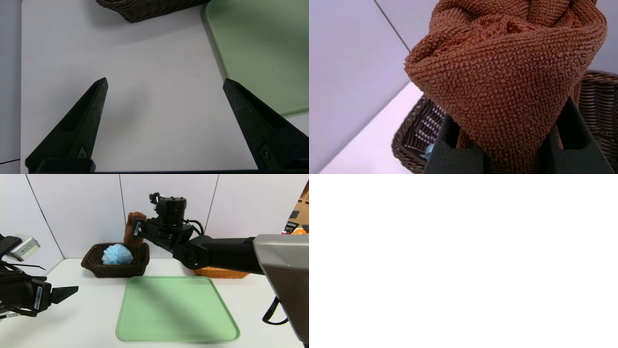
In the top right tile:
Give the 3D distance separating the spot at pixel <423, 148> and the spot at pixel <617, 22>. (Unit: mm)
Roughly 295 mm.
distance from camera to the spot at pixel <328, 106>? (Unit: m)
Roughly 0.546 m.
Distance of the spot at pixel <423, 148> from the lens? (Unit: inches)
Roughly 15.4 in.
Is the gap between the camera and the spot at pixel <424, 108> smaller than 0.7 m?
Yes.
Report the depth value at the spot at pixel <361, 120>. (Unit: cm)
Roughly 60.4 cm.
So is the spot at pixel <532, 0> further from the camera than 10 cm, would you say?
No.
